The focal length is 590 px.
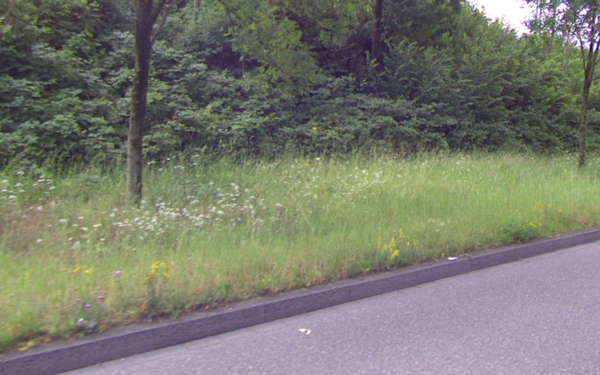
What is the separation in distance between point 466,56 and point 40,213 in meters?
17.7

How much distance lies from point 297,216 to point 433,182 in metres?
4.97

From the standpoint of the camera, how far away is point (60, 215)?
7.56 m

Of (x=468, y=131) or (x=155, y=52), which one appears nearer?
(x=155, y=52)

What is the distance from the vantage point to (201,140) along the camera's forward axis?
1367 cm

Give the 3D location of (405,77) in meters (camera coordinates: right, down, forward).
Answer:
(3.49, -3.53, 19.56)

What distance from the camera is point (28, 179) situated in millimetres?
9077

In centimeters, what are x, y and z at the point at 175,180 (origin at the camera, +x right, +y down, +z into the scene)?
(-224, -13, 1067)

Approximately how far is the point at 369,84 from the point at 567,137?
8.54 meters

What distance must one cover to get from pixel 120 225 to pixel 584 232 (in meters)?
6.48

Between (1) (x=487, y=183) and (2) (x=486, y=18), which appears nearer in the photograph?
(1) (x=487, y=183)

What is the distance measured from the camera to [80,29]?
1490 centimetres

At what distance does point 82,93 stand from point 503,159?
34.4 feet

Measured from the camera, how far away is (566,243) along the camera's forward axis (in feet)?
27.5

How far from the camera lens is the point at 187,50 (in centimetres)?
1516

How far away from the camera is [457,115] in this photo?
62.7ft

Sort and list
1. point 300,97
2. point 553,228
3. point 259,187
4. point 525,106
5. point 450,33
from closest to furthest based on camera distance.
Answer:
point 553,228, point 259,187, point 300,97, point 525,106, point 450,33

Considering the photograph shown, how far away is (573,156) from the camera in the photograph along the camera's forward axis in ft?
60.5

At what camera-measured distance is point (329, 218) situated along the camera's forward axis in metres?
8.18

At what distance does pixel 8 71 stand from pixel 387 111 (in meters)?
10.4

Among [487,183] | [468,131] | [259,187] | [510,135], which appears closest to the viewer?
[259,187]

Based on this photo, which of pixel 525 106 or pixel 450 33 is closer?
pixel 525 106

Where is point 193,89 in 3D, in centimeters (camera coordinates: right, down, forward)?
(-250, -222, 1381)
